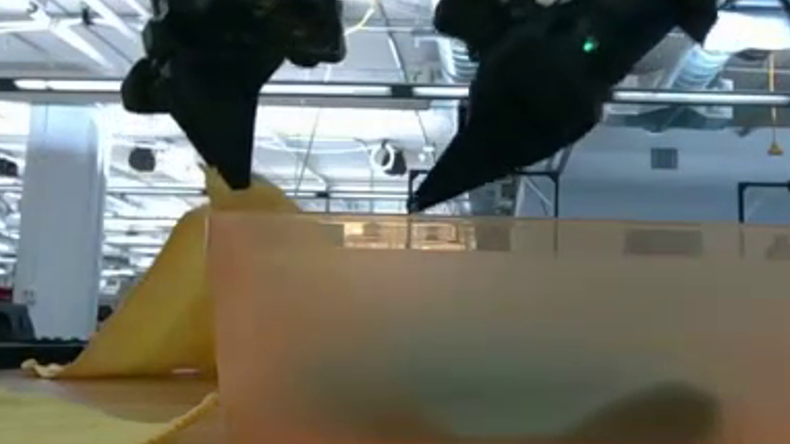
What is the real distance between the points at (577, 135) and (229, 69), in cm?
20.5
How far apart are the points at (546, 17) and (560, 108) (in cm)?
9.3
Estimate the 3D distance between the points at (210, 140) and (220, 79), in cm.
3.5
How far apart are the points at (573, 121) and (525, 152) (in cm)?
5.0
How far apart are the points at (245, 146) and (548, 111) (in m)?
0.181
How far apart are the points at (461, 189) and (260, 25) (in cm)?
14.6
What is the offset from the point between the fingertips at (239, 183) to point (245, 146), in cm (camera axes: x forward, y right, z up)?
-0.5, 0.5, 2.1
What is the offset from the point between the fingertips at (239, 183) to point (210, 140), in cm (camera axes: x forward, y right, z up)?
-1.4, -1.1, 2.3
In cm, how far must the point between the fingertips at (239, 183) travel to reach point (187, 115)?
4.7
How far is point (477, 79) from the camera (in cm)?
36.0
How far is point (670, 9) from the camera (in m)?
0.406
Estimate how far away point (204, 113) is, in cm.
37.5
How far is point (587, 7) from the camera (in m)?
0.398
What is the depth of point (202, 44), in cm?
35.8
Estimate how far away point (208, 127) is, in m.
0.377
